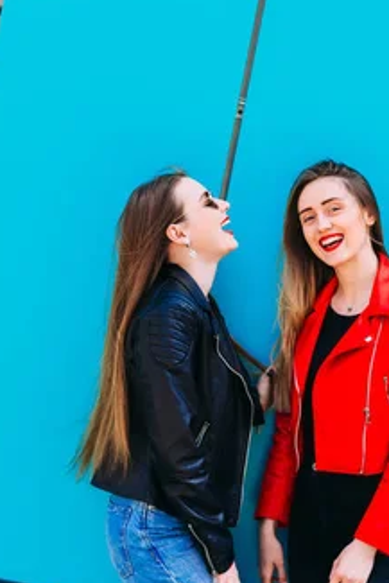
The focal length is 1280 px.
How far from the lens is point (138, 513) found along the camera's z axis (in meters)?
3.02

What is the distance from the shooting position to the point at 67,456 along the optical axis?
3795 millimetres

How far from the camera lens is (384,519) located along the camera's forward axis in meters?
2.95

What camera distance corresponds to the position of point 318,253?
10.3ft

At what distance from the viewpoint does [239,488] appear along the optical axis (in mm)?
3074

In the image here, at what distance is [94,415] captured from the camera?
316cm

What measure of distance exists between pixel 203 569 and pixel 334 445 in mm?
423

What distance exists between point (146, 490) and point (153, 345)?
34cm

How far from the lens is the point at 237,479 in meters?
3.07

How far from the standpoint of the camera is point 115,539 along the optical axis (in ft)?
10.2

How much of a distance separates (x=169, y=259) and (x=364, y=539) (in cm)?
81

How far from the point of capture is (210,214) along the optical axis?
10.2 ft

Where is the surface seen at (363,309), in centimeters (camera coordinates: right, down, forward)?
(41, 4, 311)

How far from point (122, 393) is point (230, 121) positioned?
1029 mm

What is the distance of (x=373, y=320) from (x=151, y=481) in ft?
2.11

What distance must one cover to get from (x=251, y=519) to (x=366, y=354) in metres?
0.87

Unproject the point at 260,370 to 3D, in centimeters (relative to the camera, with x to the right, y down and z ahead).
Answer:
(19, 23, 366)

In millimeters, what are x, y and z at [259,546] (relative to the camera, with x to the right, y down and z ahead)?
(173, 681, 3448)
